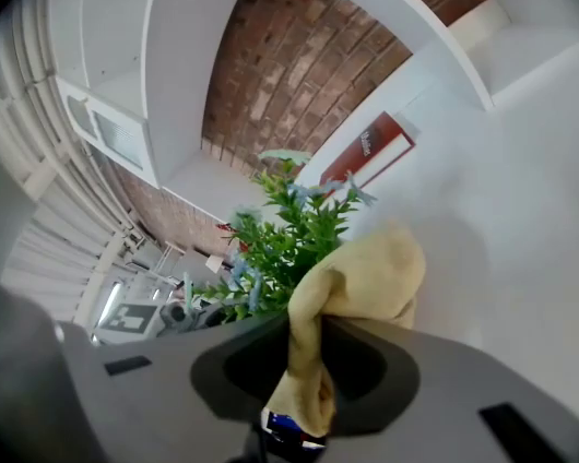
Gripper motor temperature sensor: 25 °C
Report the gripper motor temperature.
The gripper motor temperature is 25 °C.

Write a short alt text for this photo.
Gripper with a yellow cloth beside a flowering plant and a red book on white shelves.

Point (191,253) and point (160,237): how much farther off is the second one, in m? A rough figure will do. Leave out the unit.
0.6

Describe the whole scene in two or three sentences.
The tilted view shows a robot's gripper with a pale yellow cloth between its dark fingertips. Beside the cloth are a leafy plant with pale blue flowers and a red book on a white shelf unit. Brick walls show behind the shelves, and a room with a pale ceiling and pipes is visible off to the left.

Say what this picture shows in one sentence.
A gripper holds a pale yellow cloth on a white shelf, near a green plant with bluish flowers and a red-covered book.

Which is further into the scene, point (250,199) or the yellow cloth at pixel (371,275)?
point (250,199)

